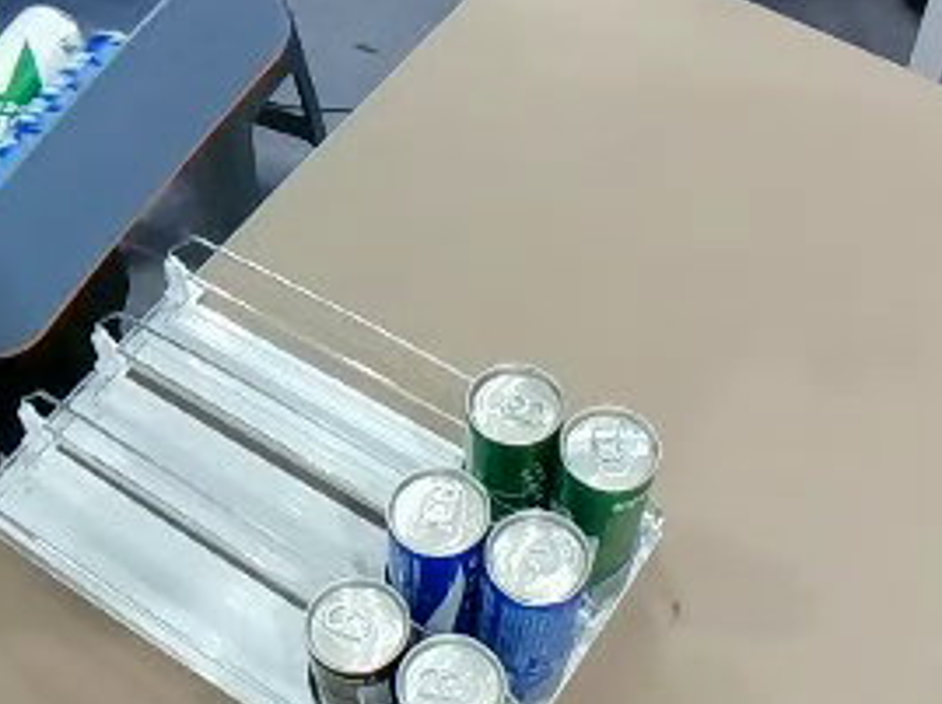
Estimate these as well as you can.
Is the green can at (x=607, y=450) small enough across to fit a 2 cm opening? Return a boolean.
false
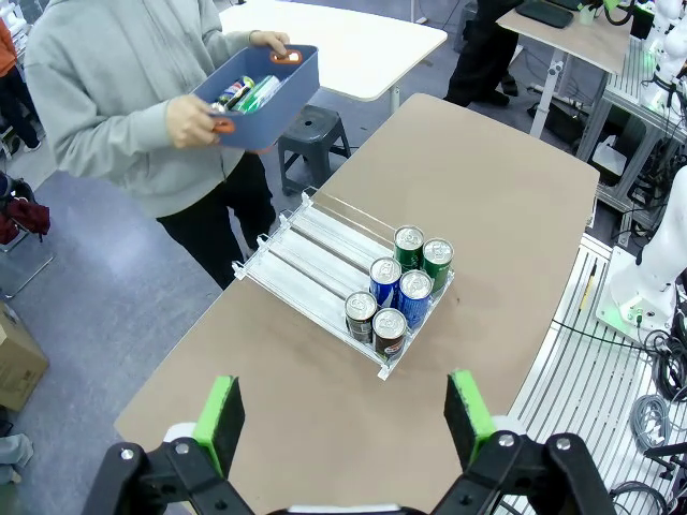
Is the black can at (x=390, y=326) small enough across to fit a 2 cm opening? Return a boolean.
false
